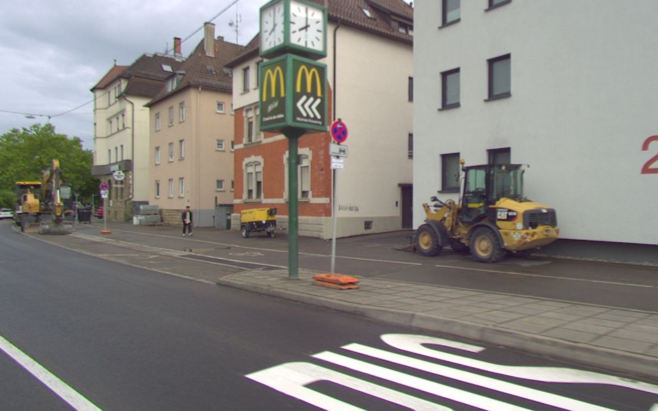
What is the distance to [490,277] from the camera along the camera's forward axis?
32.2 feet

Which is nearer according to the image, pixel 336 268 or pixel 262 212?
pixel 336 268

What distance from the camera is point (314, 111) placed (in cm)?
943

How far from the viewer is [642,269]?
1032 cm

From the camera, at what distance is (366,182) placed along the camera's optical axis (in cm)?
2310

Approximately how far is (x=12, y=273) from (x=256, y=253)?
683cm

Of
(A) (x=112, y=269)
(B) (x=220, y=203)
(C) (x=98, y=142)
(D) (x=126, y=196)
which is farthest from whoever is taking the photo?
(C) (x=98, y=142)

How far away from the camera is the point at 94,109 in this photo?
58533 mm

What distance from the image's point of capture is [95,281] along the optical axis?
10.5m

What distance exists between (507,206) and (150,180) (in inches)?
1477

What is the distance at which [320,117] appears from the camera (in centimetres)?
948

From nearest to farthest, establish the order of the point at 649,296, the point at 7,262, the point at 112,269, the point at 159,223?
the point at 649,296 → the point at 112,269 → the point at 7,262 → the point at 159,223

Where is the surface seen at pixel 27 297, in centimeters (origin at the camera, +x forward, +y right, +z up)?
(860, -499, -149)

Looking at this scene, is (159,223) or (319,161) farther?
(159,223)

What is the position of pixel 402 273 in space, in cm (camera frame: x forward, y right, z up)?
(1068, 165, -148)

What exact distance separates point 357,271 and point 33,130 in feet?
253

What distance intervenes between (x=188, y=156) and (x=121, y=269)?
80.9 ft

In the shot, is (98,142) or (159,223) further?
(98,142)

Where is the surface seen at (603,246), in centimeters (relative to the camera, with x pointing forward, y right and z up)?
(1221, 729, -106)

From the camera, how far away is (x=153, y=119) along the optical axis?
42983 millimetres

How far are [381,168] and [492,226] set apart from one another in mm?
11374

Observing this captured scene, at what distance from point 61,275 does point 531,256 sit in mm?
11726

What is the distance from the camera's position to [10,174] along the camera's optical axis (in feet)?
227
